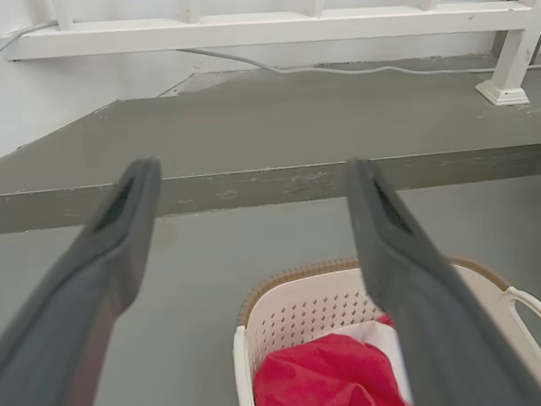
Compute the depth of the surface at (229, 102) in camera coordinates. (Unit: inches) approximately 33.4 inches
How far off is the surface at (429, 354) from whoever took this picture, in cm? approximately 6.8 centimetres
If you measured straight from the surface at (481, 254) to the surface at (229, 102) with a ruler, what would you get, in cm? approximately 48.6 centimetres
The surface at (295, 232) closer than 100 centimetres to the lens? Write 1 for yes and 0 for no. 1
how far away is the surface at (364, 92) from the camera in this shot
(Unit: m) approximately 0.886 metres
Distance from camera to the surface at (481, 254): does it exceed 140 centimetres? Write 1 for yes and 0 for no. 0
